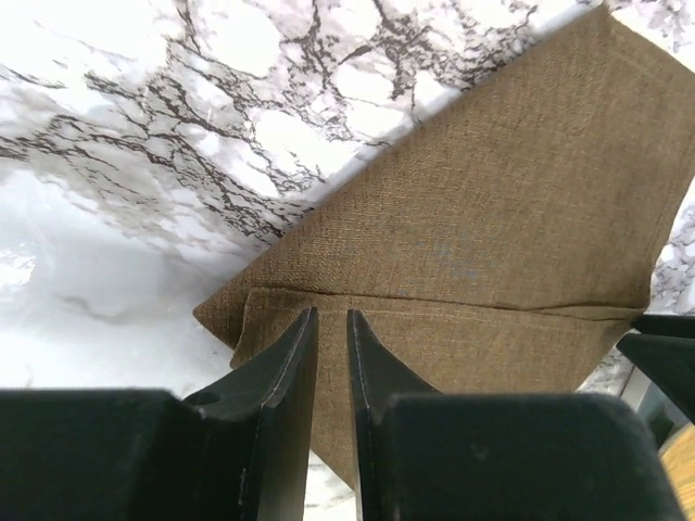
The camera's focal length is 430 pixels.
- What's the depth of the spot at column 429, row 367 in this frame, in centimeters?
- 22.7cm
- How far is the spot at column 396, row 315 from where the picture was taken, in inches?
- 8.1in
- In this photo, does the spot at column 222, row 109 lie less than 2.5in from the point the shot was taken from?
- no
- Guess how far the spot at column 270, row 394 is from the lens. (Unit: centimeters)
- 7.7cm
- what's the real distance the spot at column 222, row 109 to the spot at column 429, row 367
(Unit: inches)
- 6.3in
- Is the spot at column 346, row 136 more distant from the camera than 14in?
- no
